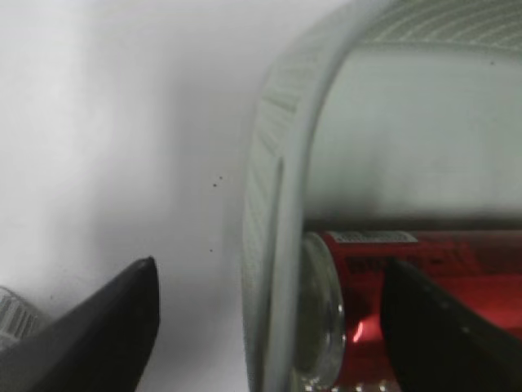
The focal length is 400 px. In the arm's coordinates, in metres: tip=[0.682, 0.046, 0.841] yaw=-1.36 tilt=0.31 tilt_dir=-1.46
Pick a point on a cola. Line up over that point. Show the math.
Cola: at (368, 269)
Spot straight below the gripper: (227, 210)
Error right in the picture ≈ 0.032 m
Error up in the picture ≈ 0.002 m
Picture right, in the arm's axes = (cos(yaw), sin(yaw)) = (cos(-1.36), sin(-1.36)) = (0.209, -0.978)
Picture up, in the arm's axes = (-sin(yaw), cos(yaw)) = (0.978, 0.209)
Move = error right × picture right + error up × picture up = 0.032 × (0.209, -0.978) + 0.002 × (0.978, 0.209) = (0.009, -0.031) m
Target = tip + move = (0.682, 0.046) + (0.009, -0.031) = (0.691, 0.015) m
Length of the move = √(0.009² + (-0.031)²) = 0.032 m
Lined up before moving (within 0.02 m)? 0.032 ≥ 0.02, so no
